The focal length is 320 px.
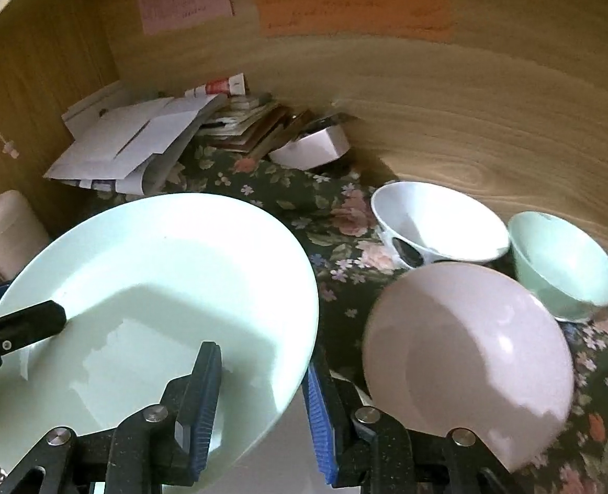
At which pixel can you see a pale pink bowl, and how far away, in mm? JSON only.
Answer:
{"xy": [471, 363], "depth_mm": 217}

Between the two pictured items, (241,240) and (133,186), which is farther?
(133,186)

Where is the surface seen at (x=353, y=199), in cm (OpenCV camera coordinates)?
(5.2, -5.0, 33.6)

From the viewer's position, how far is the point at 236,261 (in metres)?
0.148

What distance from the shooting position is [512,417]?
0.566 ft

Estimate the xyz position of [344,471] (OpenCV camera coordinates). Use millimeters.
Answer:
(11, 49, 59)

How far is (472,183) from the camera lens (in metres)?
0.347

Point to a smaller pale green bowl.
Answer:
[565, 264]

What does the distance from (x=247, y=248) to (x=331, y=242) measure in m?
0.198

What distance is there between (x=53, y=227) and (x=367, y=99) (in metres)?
0.427

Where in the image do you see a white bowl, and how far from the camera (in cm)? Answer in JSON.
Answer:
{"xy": [439, 227], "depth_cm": 34.5}

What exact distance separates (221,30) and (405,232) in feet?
1.061

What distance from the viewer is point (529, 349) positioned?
0.193m

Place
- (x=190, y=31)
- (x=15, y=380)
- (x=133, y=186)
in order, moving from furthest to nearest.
(x=190, y=31), (x=133, y=186), (x=15, y=380)

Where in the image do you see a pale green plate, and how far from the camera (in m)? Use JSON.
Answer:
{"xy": [162, 305], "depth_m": 0.142}

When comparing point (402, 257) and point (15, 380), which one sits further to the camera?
point (402, 257)

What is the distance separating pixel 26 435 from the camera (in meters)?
0.090

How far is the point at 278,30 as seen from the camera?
1.012 feet

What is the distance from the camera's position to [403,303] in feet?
0.742

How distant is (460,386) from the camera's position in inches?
8.17

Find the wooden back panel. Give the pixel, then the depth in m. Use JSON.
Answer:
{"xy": [476, 101], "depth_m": 0.284}

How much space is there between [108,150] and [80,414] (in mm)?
274
